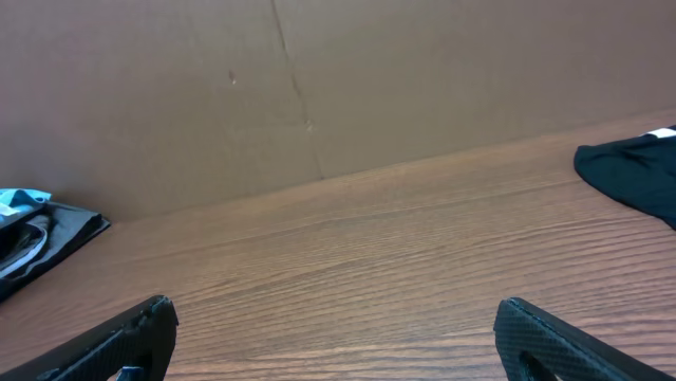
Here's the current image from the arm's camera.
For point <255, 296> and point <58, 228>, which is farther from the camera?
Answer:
point <58, 228>
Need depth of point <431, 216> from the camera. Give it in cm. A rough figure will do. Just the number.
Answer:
45
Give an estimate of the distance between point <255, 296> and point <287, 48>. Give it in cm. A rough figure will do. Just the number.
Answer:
38
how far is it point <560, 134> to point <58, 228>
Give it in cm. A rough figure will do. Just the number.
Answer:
91
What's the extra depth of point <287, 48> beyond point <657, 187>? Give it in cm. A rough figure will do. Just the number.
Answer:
17
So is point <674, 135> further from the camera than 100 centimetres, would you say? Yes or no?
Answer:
no
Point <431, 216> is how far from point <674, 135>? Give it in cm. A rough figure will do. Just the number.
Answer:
35
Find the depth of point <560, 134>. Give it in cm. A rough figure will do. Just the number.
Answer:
56
